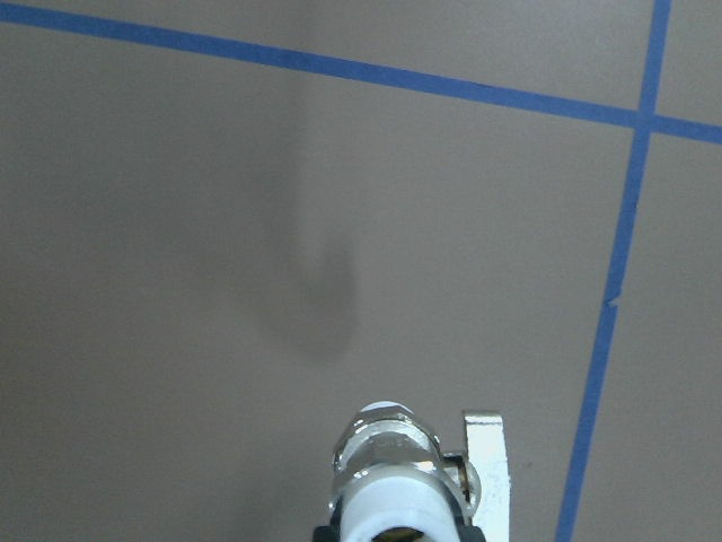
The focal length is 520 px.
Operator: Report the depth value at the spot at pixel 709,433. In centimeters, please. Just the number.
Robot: 31.0
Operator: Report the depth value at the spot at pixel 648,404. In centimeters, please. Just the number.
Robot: 30.7
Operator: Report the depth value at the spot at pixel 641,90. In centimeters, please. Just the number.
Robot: 29.6
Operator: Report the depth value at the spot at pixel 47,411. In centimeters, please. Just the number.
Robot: 29.2
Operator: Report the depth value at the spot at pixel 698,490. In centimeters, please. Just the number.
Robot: 31.2
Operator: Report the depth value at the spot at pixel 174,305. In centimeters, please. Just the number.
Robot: 29.1
